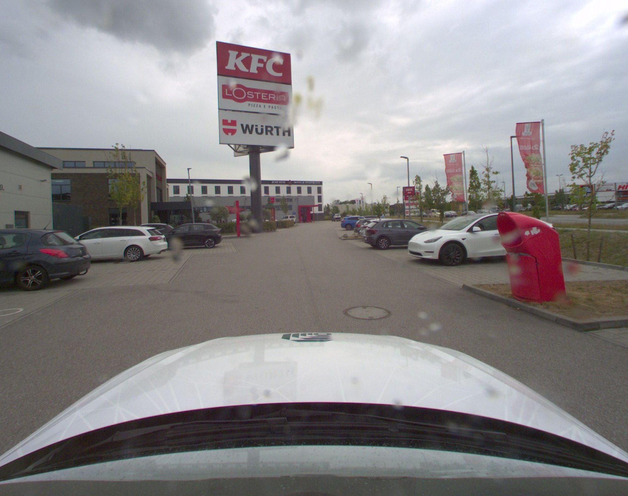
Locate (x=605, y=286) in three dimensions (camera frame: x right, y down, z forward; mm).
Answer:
(5540, 707, 6121)

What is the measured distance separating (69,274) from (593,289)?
11508 millimetres

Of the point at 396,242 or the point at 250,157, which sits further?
the point at 250,157

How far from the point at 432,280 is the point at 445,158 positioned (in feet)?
66.9

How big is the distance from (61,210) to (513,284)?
25.0 metres

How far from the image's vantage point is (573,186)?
14.2m

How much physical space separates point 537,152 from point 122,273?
20599 millimetres

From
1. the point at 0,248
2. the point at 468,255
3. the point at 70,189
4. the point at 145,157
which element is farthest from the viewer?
the point at 145,157

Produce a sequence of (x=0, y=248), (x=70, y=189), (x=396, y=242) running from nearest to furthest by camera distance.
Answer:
(x=0, y=248) → (x=396, y=242) → (x=70, y=189)

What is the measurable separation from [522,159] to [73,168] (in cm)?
3603

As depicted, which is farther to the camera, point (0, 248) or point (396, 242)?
point (396, 242)

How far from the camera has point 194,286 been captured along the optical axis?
24.1 feet

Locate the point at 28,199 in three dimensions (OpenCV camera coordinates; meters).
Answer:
(-15.79, -2.67, 16.01)

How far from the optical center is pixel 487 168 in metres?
19.7

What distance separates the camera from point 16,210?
1509cm

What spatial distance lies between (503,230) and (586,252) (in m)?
15.1

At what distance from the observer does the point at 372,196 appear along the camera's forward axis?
4414 centimetres

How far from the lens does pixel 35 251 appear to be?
713 cm

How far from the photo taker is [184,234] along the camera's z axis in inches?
684

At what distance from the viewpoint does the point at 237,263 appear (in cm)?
1128

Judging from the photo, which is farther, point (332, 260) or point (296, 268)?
point (332, 260)

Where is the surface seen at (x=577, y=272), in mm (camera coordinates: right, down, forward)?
(6826, 584, 8294)

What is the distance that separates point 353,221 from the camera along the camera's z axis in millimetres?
34220
